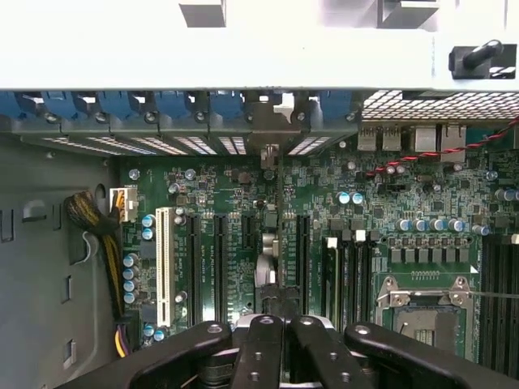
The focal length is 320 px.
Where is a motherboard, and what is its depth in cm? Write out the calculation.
Position in the image: (383, 249)
Endpoints: (122, 237), (483, 253)
Size in pixels = sqrt((483 - 122)**2 + (253 - 237)**2) = 361 px
Real size ~ 27.5 cm
Distance from the camera = focal length * real size / size in pixels = 320 * 27.5 / 361 = 24.4 cm
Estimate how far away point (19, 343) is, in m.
0.14
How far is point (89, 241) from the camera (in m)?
0.20
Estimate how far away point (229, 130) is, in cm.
13.0
